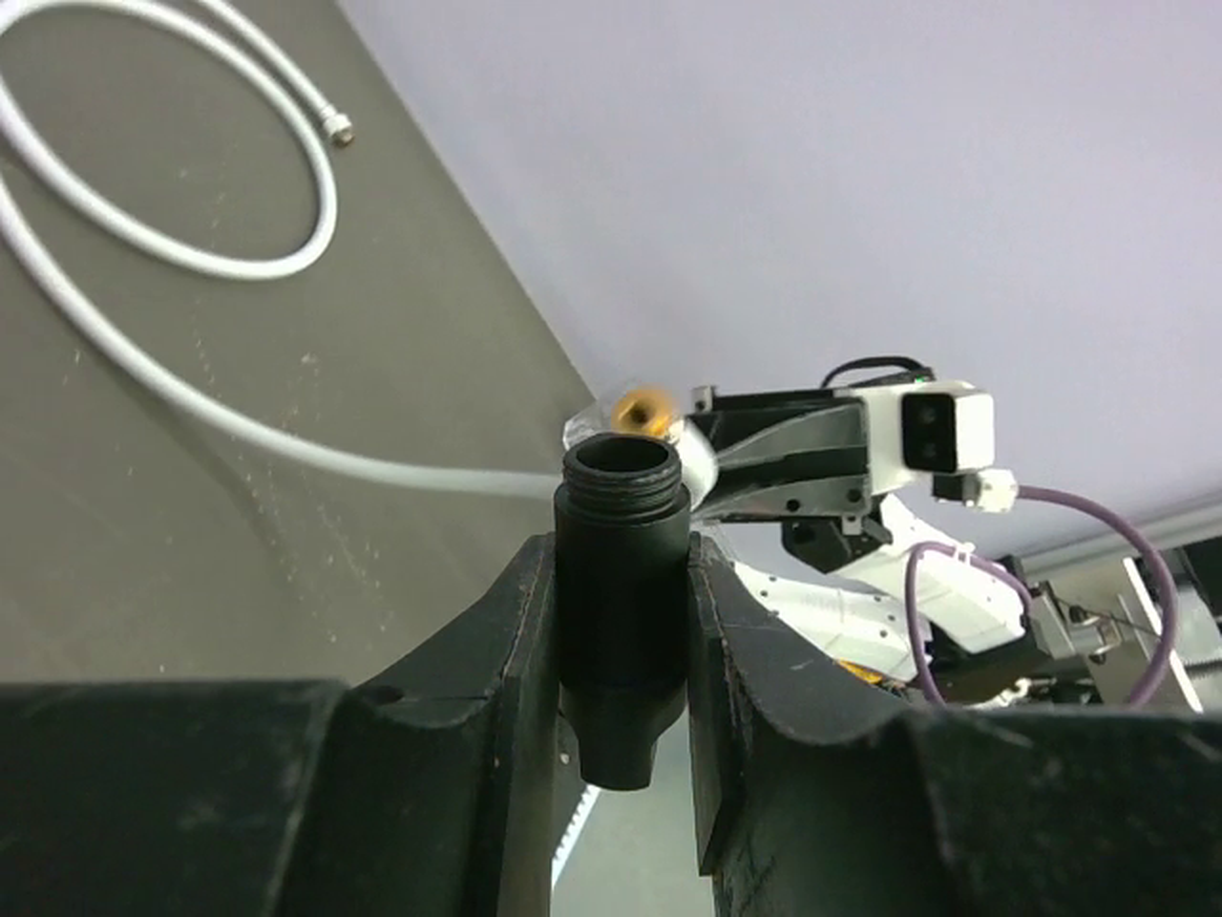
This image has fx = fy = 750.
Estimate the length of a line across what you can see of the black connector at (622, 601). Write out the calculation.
True span ≈ 6.7 cm
Edges: (622, 434), (622, 789)
Span in pixels = 789 - 434 = 355 px
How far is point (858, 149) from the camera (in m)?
0.72
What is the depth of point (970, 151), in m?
0.69
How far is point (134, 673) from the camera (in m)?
0.42
